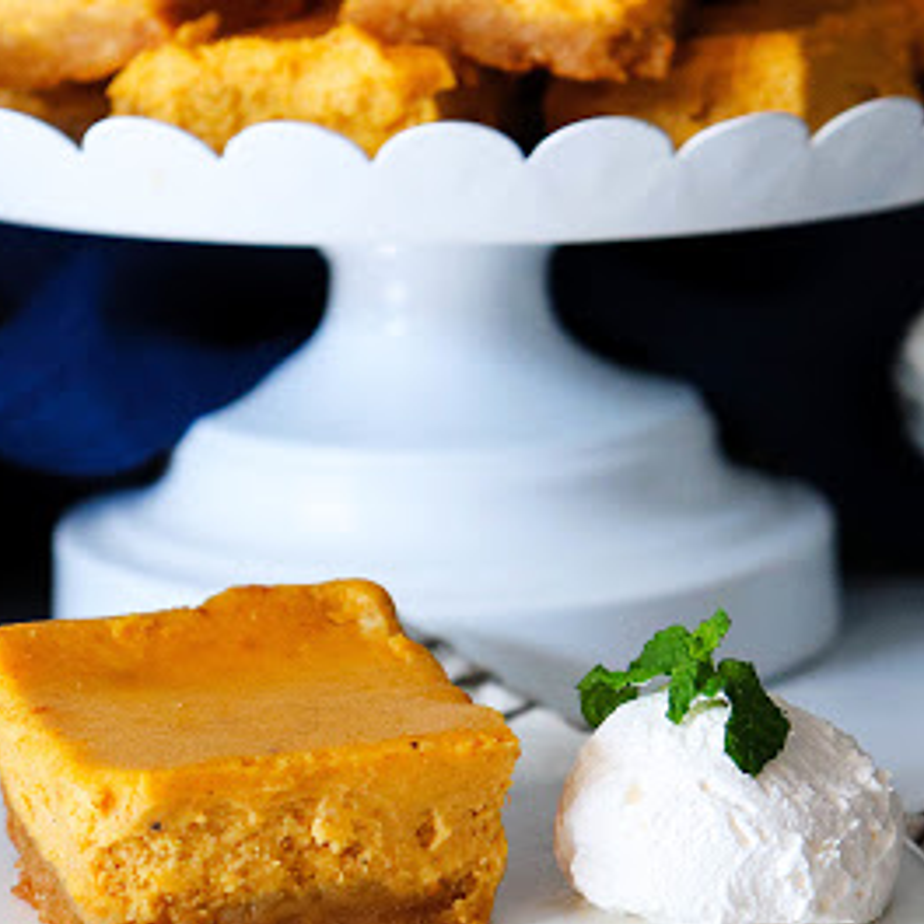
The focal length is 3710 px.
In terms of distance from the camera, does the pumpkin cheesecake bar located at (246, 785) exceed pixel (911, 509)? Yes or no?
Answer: no
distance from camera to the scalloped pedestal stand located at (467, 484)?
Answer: 59.5 cm
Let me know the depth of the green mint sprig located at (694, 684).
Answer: 48.0 cm
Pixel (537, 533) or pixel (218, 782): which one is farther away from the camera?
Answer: pixel (537, 533)
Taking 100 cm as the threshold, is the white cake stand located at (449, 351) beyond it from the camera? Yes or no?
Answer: no
